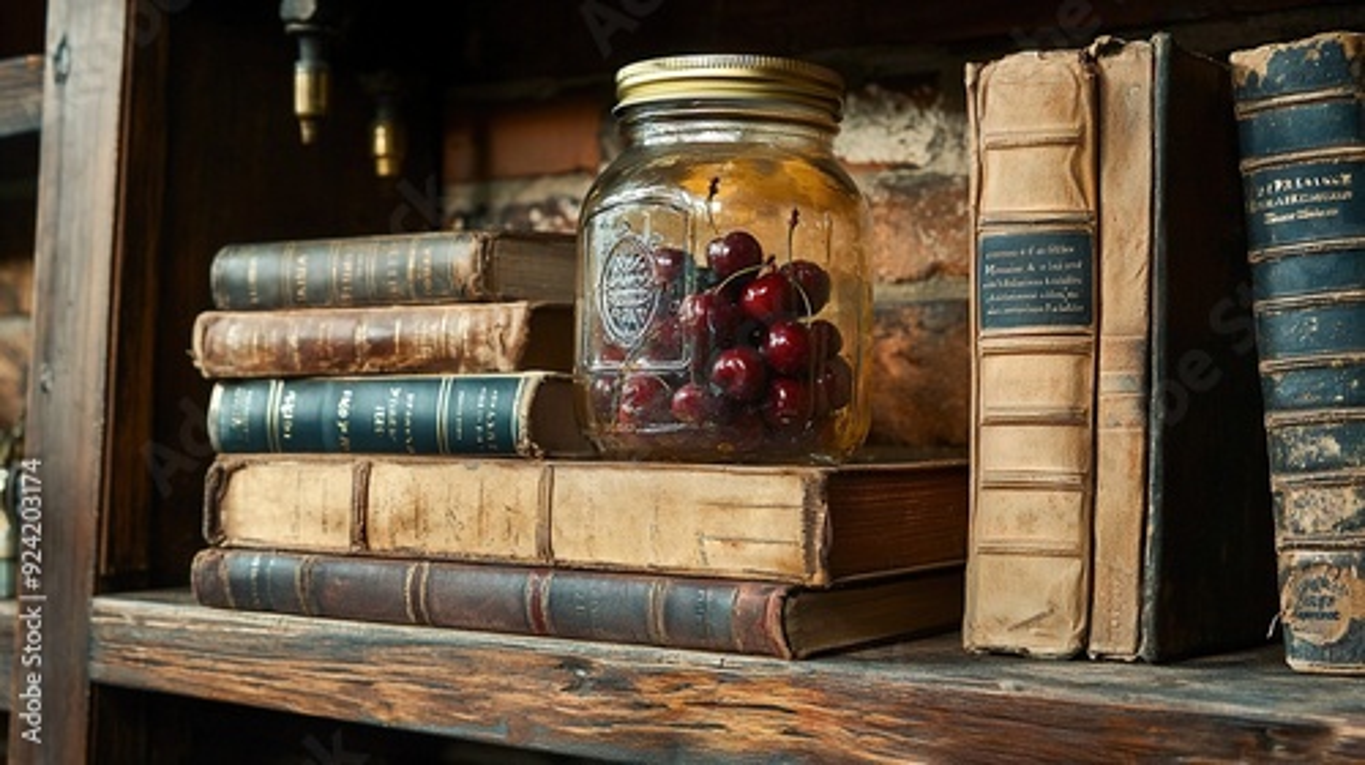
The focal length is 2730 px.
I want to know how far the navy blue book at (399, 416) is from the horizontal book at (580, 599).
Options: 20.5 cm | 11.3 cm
11.3 cm
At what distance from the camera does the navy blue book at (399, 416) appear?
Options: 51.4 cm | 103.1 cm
103.1 cm
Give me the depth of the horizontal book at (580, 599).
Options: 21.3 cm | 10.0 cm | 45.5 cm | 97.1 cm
97.1 cm
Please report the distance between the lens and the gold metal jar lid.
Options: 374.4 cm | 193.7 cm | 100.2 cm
100.2 cm
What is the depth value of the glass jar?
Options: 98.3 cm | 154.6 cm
98.3 cm
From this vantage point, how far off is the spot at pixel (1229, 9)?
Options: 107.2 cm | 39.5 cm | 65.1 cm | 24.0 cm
107.2 cm
